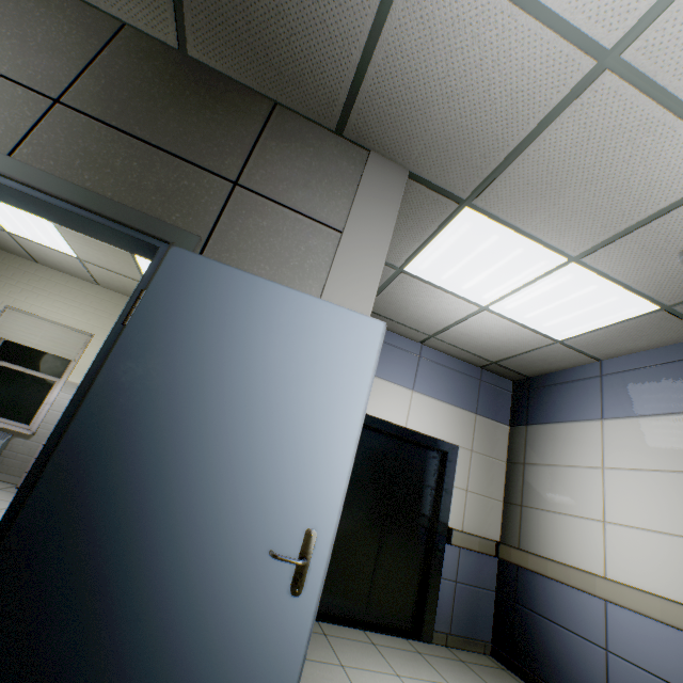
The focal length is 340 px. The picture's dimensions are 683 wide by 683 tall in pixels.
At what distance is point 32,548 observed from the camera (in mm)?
1135

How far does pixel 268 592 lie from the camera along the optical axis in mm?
1248

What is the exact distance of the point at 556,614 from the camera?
3.35m

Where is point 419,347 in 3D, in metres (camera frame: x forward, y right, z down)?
(4.72, 1.08, 0.08)

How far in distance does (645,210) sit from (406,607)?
431 cm

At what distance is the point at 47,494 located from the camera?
1188 millimetres

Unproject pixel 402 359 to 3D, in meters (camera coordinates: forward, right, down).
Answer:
(4.58, 0.82, 0.24)

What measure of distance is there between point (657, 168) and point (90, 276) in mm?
7222

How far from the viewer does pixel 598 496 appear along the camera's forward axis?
339 cm

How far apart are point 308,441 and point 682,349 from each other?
12.3 feet

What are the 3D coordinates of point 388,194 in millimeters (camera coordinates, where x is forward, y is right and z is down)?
(2199, 306, -945)

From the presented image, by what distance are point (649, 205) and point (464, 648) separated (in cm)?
456

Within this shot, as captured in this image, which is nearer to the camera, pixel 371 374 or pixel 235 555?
pixel 235 555

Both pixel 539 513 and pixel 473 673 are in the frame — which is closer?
pixel 473 673

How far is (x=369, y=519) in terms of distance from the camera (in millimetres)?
3955

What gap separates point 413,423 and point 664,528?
238 centimetres

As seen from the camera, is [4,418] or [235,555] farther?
[4,418]

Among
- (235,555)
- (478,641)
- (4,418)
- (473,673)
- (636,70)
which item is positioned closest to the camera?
(235,555)

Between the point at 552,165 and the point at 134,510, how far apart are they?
2721mm

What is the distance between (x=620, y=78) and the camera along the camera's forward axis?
159 cm

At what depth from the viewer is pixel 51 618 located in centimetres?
109

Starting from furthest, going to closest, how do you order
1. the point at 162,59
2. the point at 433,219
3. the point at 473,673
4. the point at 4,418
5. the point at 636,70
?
the point at 4,418 > the point at 473,673 > the point at 433,219 > the point at 162,59 > the point at 636,70

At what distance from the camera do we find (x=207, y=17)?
71.4 inches
